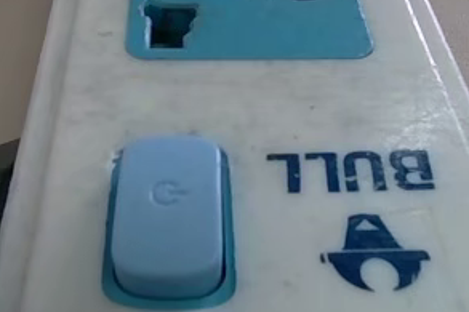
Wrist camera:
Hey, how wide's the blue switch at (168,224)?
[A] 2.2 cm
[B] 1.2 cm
B
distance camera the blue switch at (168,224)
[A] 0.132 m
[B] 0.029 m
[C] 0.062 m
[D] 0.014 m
C
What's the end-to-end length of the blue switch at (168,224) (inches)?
0.7 in
